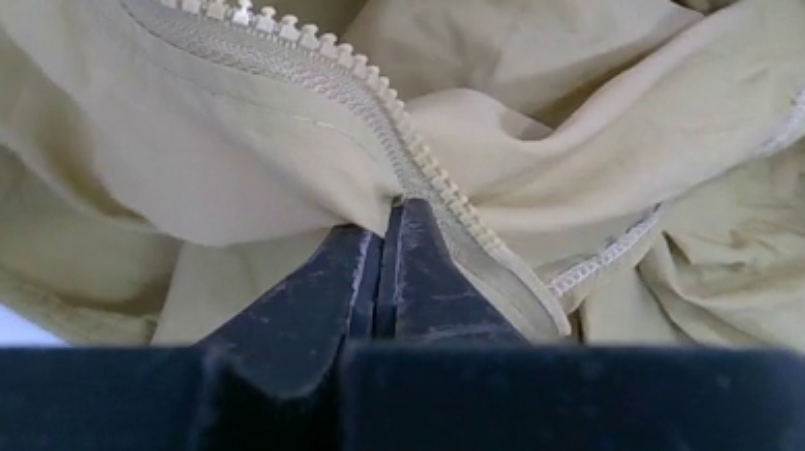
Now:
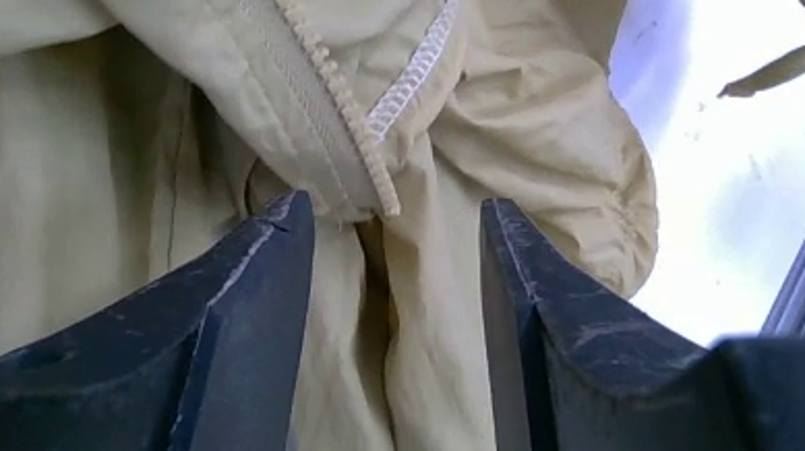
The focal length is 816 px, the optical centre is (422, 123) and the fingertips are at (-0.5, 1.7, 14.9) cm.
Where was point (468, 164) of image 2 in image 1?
[678, 316]
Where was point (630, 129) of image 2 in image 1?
out of view
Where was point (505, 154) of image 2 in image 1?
[711, 318]
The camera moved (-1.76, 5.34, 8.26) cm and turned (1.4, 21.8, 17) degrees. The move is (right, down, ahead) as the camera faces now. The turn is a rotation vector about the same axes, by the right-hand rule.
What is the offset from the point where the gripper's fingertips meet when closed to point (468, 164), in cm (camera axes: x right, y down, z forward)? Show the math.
In image 1: (678, 316)
Lens distortion: small
Without the rotation = (678, 316) rotated by (-1.4, -21.8, -17) degrees = (410, 291)
Disparity in y = 291 - 164 = 127 px
Pixels from centre = 291 - 123 = 168 px
Depth = (focal length * move down - pixels from centre * move ahead) / disparity = (816 * 5.34 - 168 * 8.26) / 127 = (4357.44 - 1387.68) / 127 = 2969.76 / 127 = 23.4 cm
Right of the camera = (x - centre x) * depth / focal length = (468 - 422) * 23.4 / 816 = 1.3 cm
Down from the camera = (y - centre y) * depth / focal length = (164 - 123) * 23.4 / 816 = 1.2 cm
Offset = (right, down, depth) - fingertips = (1.3, 1.2, 23.4) - (-0.5, 1.7, 14.9) = (1.8, -0.5, 8.5) cm
Would closing now pinch that exact spot? no
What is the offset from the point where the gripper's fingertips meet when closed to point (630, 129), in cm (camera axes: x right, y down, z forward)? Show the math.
In image 1: out of view, so can't triangulate
Depth by eye ≈ 29.4 cm
Right of the camera = (x - centre x) * depth / focal length = (630 - 422) * 29.4 / 816 = 7.5 cm
Down from the camera = (y - centre y) * depth / focal length = (129 - 123) * 29.4 / 816 = 0.2 cm
Offset = (right, down, depth) - fingertips = (7.5, 0.2, 29.4) - (-0.5, 1.7, 14.9) = (8.0, -1.5, 14.5) cm
Would closing now pinch that exact spot? no
